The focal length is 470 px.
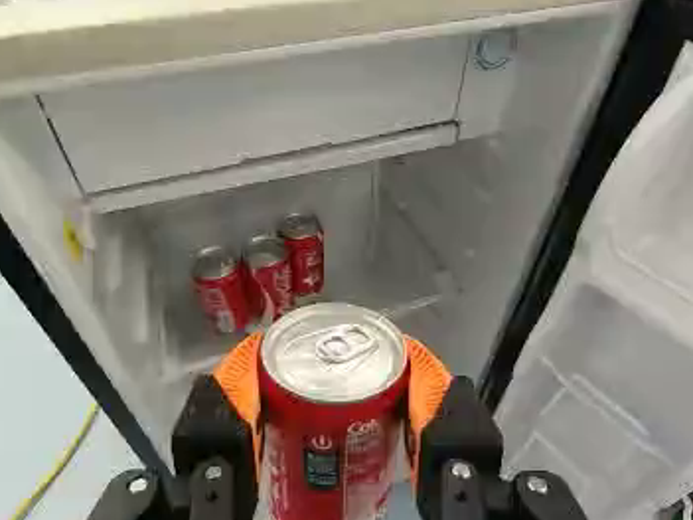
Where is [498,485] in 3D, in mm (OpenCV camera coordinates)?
(42, 62, 125)

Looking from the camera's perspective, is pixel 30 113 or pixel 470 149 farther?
pixel 470 149

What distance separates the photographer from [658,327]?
33.2 centimetres

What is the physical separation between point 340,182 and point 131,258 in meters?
0.376

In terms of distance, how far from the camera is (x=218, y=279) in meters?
0.522

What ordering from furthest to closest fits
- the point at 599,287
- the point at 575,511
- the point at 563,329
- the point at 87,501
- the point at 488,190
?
the point at 87,501 > the point at 488,190 > the point at 563,329 > the point at 599,287 > the point at 575,511

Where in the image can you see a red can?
(336,449)

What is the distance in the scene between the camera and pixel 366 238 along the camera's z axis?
2.860 ft

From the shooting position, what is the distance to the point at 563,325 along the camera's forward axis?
40.7cm

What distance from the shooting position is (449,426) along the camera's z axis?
12.5 cm

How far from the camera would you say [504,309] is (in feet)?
1.820

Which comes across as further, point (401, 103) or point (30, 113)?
point (401, 103)

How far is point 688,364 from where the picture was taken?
336mm

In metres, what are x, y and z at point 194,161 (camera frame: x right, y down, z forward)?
(-0.122, -0.079, 0.382)

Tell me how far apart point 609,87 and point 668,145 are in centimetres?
8.3

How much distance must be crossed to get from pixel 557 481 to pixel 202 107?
0.332 meters

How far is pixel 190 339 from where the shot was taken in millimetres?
593
